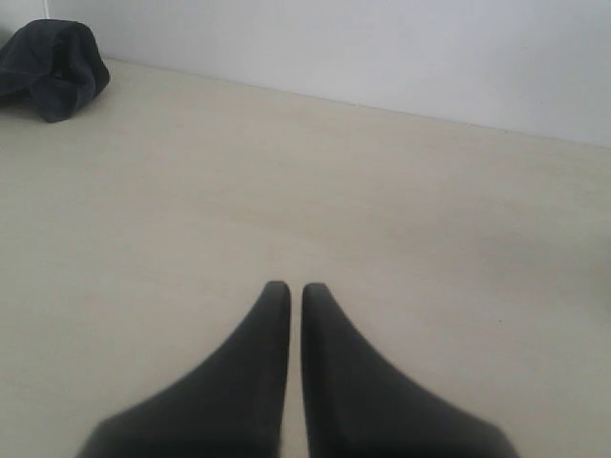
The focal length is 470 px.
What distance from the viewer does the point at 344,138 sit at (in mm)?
534

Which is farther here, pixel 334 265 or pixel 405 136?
pixel 405 136

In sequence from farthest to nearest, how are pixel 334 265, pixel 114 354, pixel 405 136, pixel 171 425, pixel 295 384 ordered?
pixel 405 136, pixel 334 265, pixel 114 354, pixel 295 384, pixel 171 425

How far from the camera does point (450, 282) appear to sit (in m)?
0.359

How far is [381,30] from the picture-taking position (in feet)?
1.818

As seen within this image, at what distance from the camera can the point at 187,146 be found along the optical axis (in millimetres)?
471

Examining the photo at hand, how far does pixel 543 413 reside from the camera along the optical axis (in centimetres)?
27.7

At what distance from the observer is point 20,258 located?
0.324 meters

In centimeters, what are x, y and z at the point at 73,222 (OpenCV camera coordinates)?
(-17.4, 1.1, 35.9)

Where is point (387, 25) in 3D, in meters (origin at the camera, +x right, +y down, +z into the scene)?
(0.098, -0.213, 0.551)

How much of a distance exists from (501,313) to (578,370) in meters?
0.057

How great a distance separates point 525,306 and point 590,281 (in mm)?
82

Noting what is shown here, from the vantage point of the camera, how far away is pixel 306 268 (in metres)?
0.349

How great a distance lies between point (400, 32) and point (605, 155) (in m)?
0.307

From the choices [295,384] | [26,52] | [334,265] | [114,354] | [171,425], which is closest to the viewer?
[171,425]

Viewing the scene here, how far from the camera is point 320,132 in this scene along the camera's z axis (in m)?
0.542

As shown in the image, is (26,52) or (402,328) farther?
(26,52)

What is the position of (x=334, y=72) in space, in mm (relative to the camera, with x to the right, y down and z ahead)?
(39, -169, 590)

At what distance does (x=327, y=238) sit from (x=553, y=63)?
38.6 cm

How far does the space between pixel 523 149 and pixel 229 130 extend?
35.6cm

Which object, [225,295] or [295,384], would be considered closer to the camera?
[295,384]

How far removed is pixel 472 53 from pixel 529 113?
0.115 meters

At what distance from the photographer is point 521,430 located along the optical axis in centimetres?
26.5
